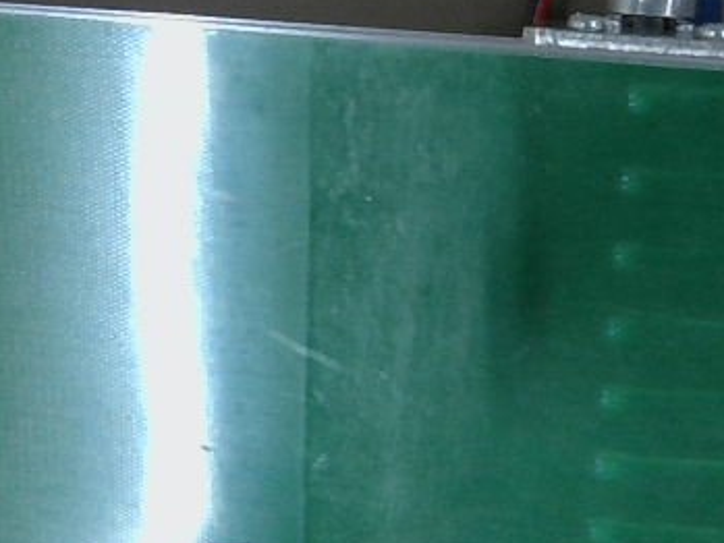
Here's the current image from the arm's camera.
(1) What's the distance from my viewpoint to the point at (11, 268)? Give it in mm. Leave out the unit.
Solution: 215
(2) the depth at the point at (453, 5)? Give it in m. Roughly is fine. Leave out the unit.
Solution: 0.24
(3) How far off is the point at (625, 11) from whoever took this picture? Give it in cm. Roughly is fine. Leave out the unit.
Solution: 19
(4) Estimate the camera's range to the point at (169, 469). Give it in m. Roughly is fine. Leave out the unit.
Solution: 0.22
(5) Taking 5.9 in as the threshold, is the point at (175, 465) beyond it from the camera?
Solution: Yes
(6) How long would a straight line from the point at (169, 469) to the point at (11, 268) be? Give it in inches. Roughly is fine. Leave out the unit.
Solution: 2
